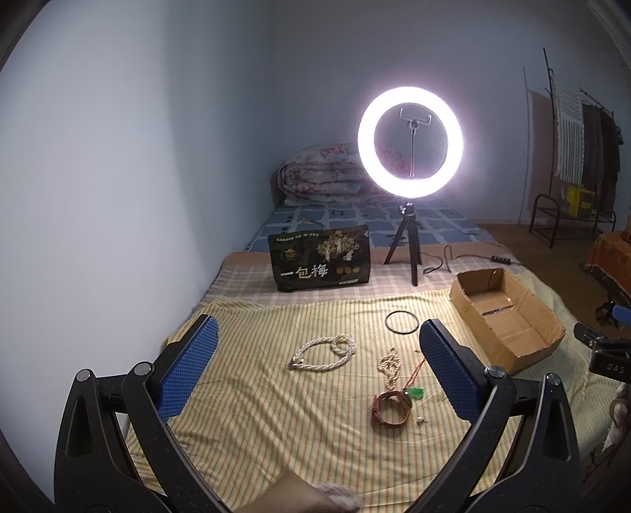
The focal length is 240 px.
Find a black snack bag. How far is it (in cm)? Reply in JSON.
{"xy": [323, 259], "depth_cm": 57.4}
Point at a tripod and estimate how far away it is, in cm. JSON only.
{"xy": [408, 223], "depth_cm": 57.3}
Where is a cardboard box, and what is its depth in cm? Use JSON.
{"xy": [513, 326], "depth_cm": 36.8}
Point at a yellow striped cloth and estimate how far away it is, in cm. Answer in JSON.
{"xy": [255, 419], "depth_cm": 28.5}
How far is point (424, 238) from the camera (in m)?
0.852
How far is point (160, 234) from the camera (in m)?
0.430
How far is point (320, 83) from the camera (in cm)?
144.8
